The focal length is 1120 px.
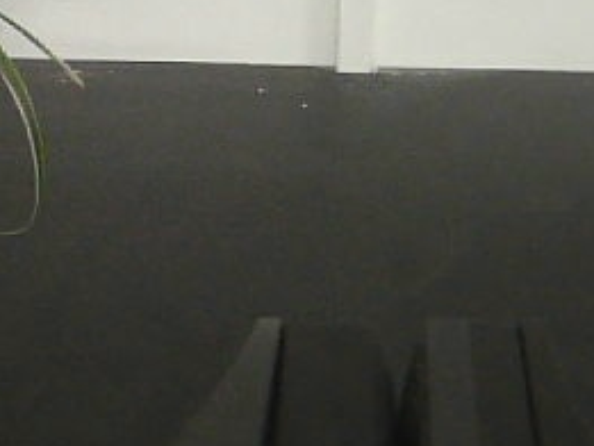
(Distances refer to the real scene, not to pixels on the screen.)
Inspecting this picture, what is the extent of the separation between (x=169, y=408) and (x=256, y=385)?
1.096 feet

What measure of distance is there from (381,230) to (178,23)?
0.974 feet

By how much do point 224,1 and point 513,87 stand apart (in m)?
0.21

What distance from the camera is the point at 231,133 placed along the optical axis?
690 mm

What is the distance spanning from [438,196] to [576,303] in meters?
0.13

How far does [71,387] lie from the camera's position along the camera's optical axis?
446 millimetres

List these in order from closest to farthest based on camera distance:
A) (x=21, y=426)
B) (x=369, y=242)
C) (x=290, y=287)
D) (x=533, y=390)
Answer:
(x=533, y=390) → (x=21, y=426) → (x=290, y=287) → (x=369, y=242)

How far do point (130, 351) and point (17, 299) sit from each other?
0.226ft

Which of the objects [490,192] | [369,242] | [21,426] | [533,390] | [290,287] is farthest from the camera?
[490,192]

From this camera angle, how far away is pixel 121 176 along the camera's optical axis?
63.0 centimetres

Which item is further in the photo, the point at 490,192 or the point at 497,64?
the point at 497,64

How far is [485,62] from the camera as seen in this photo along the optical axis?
0.81 meters

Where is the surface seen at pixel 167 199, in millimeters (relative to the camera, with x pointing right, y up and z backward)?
(-67, 13, -602)

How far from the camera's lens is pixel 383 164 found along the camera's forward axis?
2.126 ft

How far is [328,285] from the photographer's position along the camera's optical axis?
519 mm

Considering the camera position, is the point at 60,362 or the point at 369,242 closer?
the point at 60,362

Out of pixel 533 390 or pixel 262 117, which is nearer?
pixel 533 390

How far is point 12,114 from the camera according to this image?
71.3cm

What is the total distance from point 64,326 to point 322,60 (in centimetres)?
37.7

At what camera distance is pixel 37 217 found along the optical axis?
1.903ft

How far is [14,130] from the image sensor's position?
2.268ft

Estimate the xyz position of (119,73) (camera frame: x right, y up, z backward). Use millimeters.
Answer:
(-121, 103, -785)

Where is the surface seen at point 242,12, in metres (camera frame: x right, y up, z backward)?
(-0.039, 0.148, -0.794)
